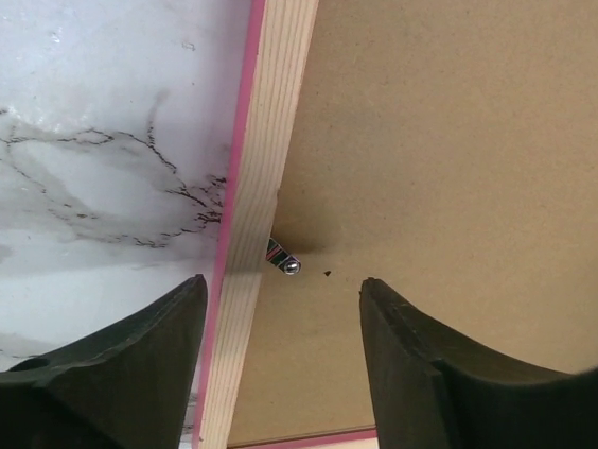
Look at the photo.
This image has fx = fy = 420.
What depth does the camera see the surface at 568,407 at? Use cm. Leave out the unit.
3.9
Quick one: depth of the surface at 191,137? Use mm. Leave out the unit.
140
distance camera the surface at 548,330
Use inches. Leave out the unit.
10.1
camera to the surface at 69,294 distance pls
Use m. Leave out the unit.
0.158
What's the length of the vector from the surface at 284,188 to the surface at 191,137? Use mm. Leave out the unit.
39
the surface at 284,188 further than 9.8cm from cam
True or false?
True.
